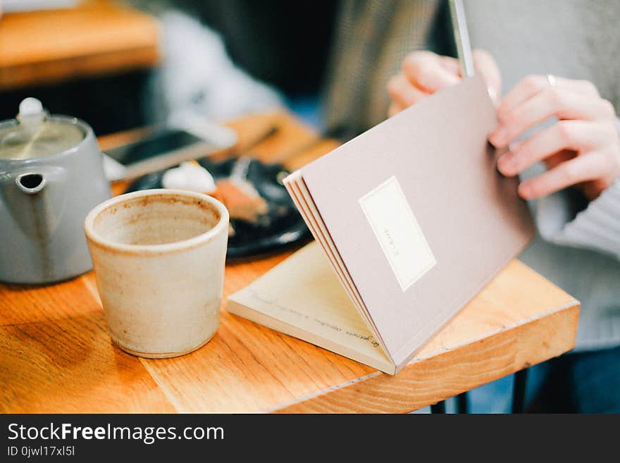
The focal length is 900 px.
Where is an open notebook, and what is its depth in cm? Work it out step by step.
Location: (394, 234)
Edge pixels: (299, 337), (494, 109)
Span in pixels = √((494 − 299)² + (337 − 109)²) = 300 px
Physical span ≈ 18.2 cm
Depth = focal length × physical span / span in pixels = 900 × 18.2 / 300 = 54.6 cm
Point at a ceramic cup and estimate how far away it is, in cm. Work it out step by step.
Location: (160, 268)
Edge pixels: (154, 189), (164, 357)
Span in pixels = √((164 − 154)² + (357 − 189)²) = 168 px
Physical span ≈ 9.6 cm
Depth = focal length × physical span / span in pixels = 900 × 9.6 / 168 = 51.4 cm
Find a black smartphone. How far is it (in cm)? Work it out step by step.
Location: (163, 151)
Edge pixels: (103, 165), (229, 133)
Span in pixels = √((229 − 103)² + (165 − 133)²) = 130 px
Physical span ≈ 11.4 cm
Depth = focal length × physical span / span in pixels = 900 × 11.4 / 130 = 78.9 cm
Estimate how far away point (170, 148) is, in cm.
80.3
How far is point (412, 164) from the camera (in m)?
0.549
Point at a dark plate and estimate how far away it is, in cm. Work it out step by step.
Location: (268, 224)
Edge pixels: (149, 173), (310, 235)
Span in pixels = √((310 − 149)² + (235 − 173)²) = 173 px
Physical span ≈ 12.7 cm
Depth = focal length × physical span / span in pixels = 900 × 12.7 / 173 = 66.1 cm
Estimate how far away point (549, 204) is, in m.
0.660
